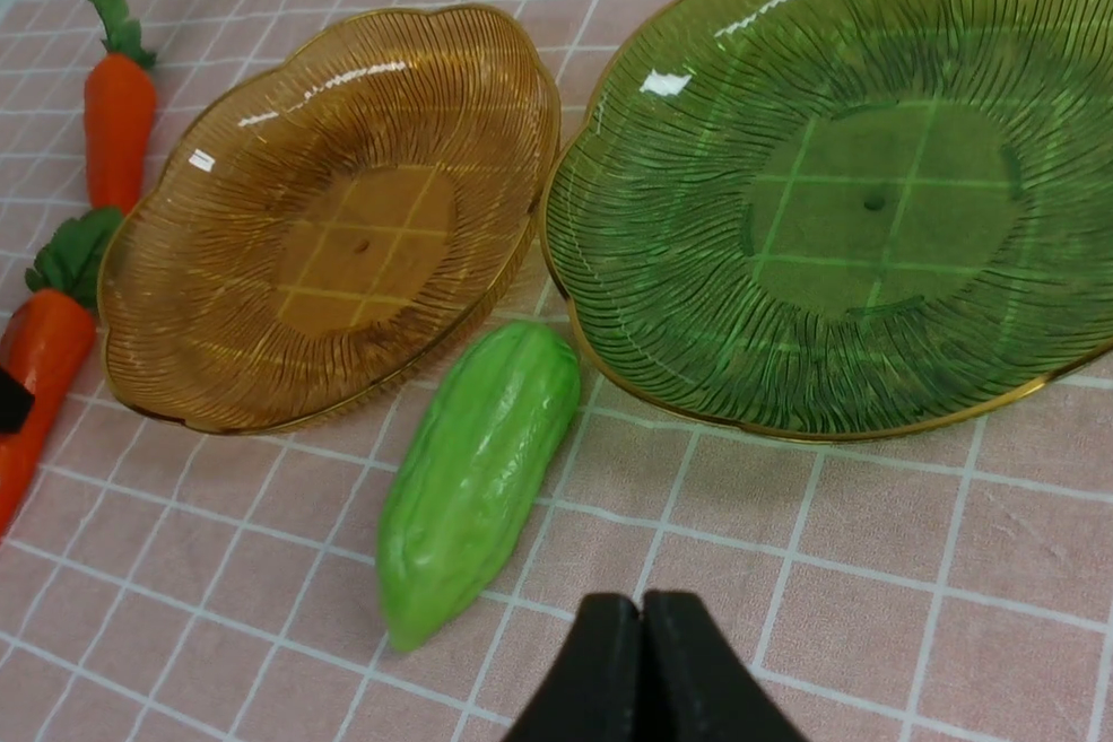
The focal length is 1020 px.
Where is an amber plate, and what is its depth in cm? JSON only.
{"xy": [320, 245], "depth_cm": 53.2}
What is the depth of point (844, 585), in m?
0.331
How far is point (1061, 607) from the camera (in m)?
0.302
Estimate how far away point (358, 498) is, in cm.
43.3
